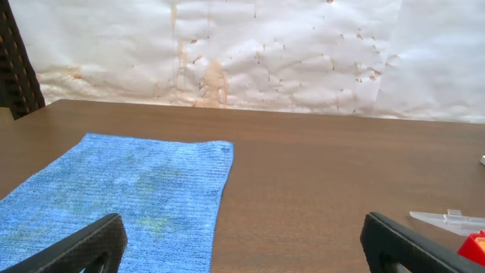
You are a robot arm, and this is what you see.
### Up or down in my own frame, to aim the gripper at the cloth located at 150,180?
down

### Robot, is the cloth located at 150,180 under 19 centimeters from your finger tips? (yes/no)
no

